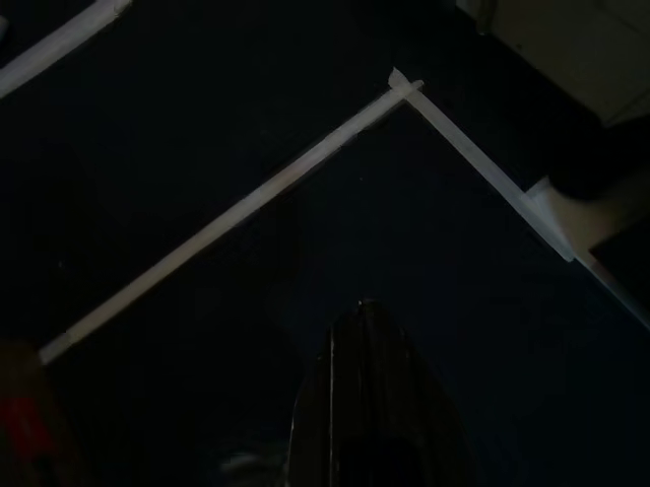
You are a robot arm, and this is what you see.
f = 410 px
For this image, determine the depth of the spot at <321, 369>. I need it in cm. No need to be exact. 9 cm
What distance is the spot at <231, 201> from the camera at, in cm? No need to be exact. 63 cm
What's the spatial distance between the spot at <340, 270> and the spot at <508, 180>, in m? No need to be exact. 0.27 m
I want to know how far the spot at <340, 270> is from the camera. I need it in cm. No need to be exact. 59 cm
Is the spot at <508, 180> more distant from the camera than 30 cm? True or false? true
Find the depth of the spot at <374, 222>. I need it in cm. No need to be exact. 60 cm
